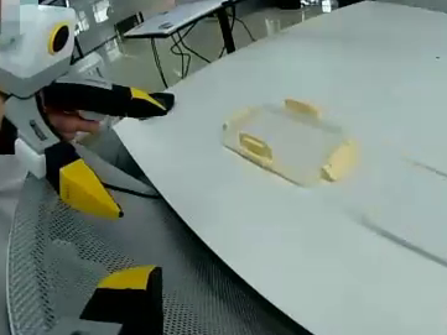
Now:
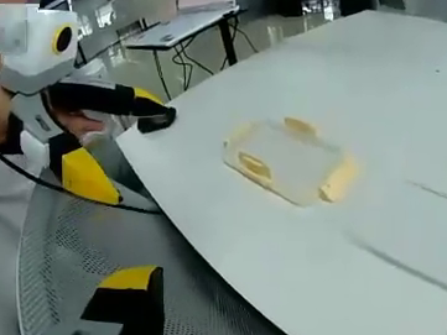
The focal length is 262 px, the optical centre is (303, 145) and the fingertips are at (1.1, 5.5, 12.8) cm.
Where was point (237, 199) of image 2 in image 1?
[237, 181]
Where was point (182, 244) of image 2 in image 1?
[181, 227]
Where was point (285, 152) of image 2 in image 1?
[286, 134]
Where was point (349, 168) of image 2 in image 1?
[350, 148]
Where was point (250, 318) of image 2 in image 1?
[252, 303]
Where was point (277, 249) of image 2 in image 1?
[279, 230]
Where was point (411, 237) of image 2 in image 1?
[415, 217]
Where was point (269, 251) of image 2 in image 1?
[270, 232]
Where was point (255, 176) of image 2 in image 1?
[256, 157]
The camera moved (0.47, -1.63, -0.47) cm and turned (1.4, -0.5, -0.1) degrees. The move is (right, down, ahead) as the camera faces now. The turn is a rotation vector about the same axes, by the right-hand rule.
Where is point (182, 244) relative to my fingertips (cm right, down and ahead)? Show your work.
In image 1: (181, 227)
Lens distortion: too large to triangulate
Depth by eye: about 28.1 cm
Right of the camera: about -14.8 cm
Down from the camera: about 12.1 cm
From the fingertips = (right, down, depth) - fingertips = (-14.8, 12.1, 28.1) - (1.1, 5.5, 12.8) = (-15.9, 6.6, 15.3) cm
Between the fingers? no
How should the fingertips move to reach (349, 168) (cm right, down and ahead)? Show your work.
In image 1: (350, 148)
Lens distortion: small
Without the rotation = (350, 148) rotated by (-1.4, 0.5, 0.1) degrees = (352, 155)
Shift in y = 155 - 168 = -13 px
Pixels from centre = 155 - 145 = 10 px
Depth = (focal length * move down - pixels from centre * move ahead) / shift = (262 * (-1.63) - 10 * (-0.47)) / (-13) = (-427.06 - (-4.7)) / (-13) = -422.36 / (-13) = 32.5 cm
Right of the camera = (x - centre x) * depth / focal length = (349 - 303) * 32.5 / 262 = 5.7 cm
Down from the camera = (y - centre y) * depth / focal length = (168 - 145) * 32.5 / 262 = 2.9 cm
From the fingertips = (right, down, depth) - fingertips = (5.7, 2.9, 32.5) - (1.1, 5.5, 12.8) = (4.6, -2.6, 19.7) cm
Between the fingers? no
